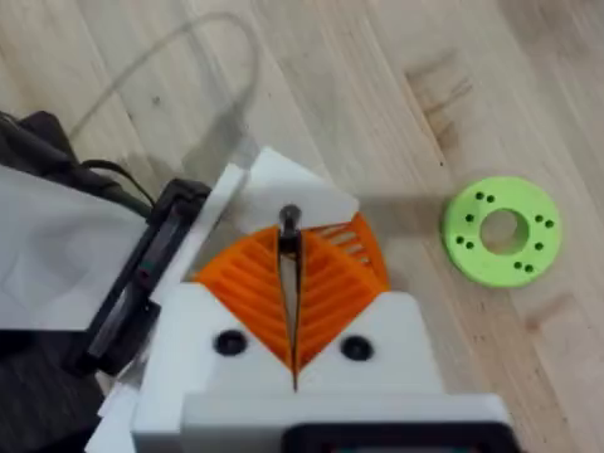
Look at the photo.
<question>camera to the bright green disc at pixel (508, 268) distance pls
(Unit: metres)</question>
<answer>Estimated at 0.363 metres.</answer>
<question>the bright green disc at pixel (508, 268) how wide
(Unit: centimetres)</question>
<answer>About 8.9 centimetres across.</answer>
